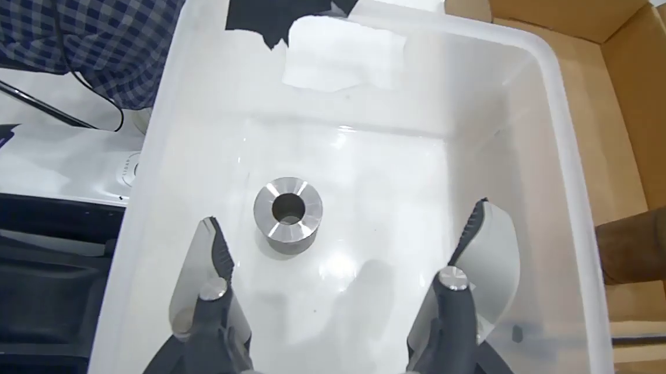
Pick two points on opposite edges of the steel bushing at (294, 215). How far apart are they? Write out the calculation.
Physical span ≈ 3.7 cm
Endpoints: (253, 215), (321, 215)
Span in pixels = 321 − 253 = 68 px
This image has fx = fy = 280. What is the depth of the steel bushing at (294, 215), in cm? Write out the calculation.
Distance from the camera = focal length × physical span ÷ span in pixels = 280 × 3.7 ÷ 68 = 15.2 cm
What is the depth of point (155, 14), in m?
0.35
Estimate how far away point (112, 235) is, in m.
0.49
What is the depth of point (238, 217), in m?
0.20
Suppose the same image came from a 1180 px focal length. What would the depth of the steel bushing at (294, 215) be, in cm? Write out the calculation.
Distance from the camera = focal length × physical span ÷ span in pixels = 1180 × 3.7 ÷ 68 = 64.2 cm
